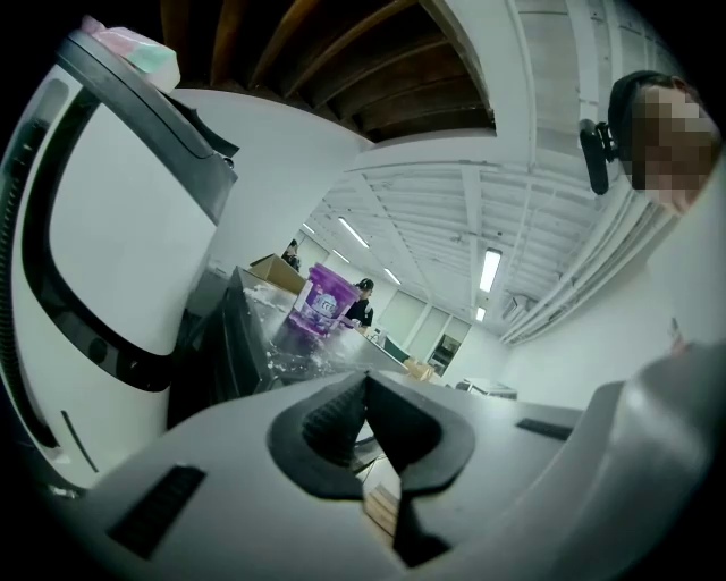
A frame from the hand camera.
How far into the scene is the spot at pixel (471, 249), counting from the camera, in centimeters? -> approximately 211.5 centimeters
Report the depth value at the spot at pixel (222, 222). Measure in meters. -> approximately 1.029 meters
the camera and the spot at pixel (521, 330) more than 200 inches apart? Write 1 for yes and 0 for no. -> 0
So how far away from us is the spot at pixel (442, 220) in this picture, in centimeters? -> approximately 226.9 centimeters
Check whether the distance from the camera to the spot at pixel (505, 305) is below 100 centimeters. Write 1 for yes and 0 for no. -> 0
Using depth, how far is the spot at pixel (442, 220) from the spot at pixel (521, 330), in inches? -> approximately 112.3 inches
